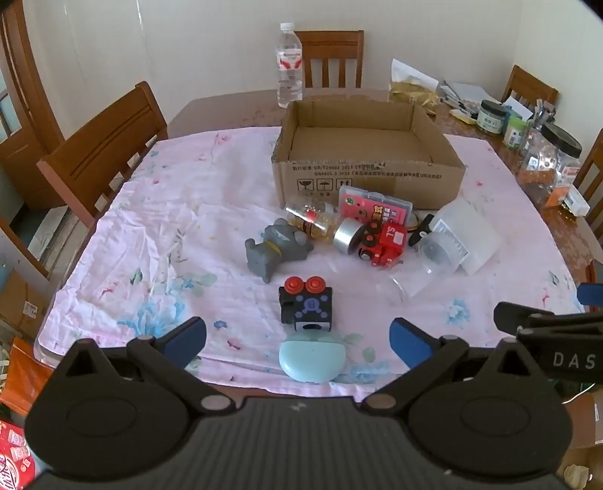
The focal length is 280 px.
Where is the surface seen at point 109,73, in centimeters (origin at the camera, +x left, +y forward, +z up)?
(110.3, 109.4, 104.7)

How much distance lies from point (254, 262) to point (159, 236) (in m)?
0.16

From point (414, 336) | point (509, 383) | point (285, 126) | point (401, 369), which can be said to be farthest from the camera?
point (285, 126)

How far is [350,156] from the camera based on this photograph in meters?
0.44

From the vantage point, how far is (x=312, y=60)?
113.0 cm

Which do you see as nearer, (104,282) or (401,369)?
(401,369)

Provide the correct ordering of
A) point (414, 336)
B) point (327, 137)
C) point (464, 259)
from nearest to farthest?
point (414, 336) → point (464, 259) → point (327, 137)

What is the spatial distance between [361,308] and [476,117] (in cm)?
67.3

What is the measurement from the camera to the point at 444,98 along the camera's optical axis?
0.69m

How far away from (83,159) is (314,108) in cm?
49.2

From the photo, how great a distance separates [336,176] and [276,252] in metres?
0.12

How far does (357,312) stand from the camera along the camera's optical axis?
28.0 cm

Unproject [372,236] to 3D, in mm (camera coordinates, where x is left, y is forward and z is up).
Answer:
(-81, 304, 19)

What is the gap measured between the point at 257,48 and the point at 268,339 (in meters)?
1.40

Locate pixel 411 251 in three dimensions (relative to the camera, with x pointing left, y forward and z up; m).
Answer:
(-0.138, 0.325, 0.003)

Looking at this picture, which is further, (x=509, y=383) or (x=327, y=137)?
(x=327, y=137)

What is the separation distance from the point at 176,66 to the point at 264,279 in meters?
1.46

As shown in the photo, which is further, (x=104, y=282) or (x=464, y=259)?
(x=104, y=282)

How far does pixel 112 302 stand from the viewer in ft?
0.96

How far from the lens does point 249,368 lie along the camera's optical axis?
9.61 inches

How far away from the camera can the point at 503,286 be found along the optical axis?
0.28 metres

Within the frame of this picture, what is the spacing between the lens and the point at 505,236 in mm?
334

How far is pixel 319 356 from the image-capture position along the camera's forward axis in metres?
0.23
